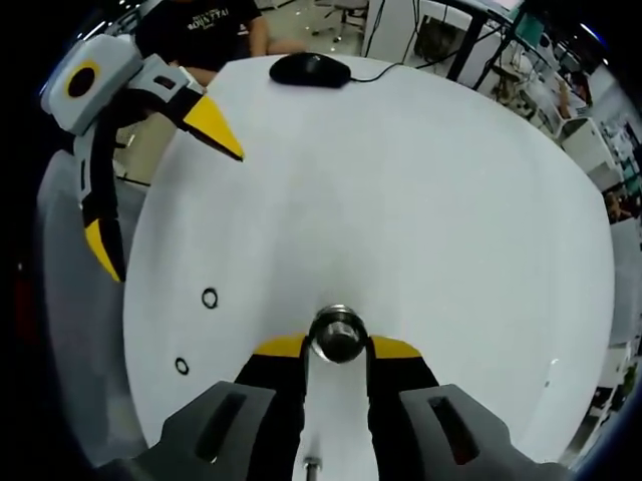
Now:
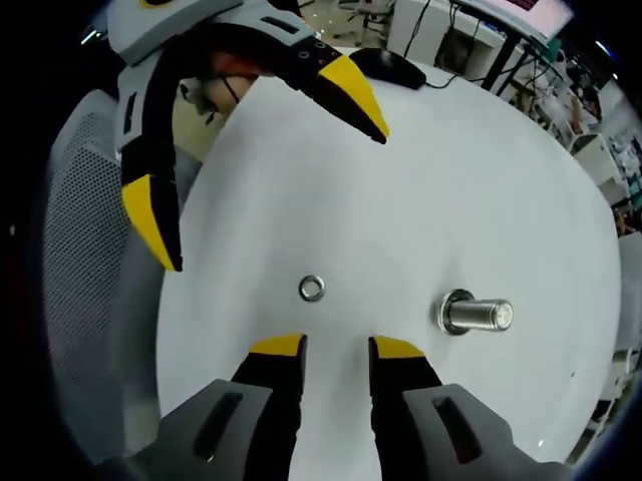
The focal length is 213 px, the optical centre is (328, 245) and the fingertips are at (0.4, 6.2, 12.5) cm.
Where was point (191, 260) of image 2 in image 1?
[145, 274]
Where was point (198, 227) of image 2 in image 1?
[148, 248]
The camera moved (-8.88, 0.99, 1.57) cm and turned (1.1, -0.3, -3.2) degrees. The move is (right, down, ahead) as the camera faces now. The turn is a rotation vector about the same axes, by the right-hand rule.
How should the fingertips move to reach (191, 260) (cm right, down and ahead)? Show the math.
Same point in image 1: (145, 274)
Lens distortion: too large to triangulate
Depth by eye ≈ 15.6 cm
Right of the camera ≈ -11.9 cm
Down from the camera ≈ 1.3 cm
Offset = (right, down, depth) − fingertips = (-11.9, 1.3, 15.6) − (0.4, 6.2, 12.5) = (-12.3, -4.9, 3.1) cm
If I closed now, would that point be between the fingertips? no
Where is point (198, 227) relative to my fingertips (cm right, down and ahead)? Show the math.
Same point in image 1: (148, 248)
Lens distortion: too large to triangulate
Depth by eye ≈ 16.3 cm
Right of the camera ≈ -11.6 cm
Down from the camera ≈ -1.5 cm
Offset = (right, down, depth) − fingertips = (-11.6, -1.5, 16.3) − (0.4, 6.2, 12.5) = (-12.0, -7.7, 3.8) cm
If I closed now, would that point be between the fingertips? no
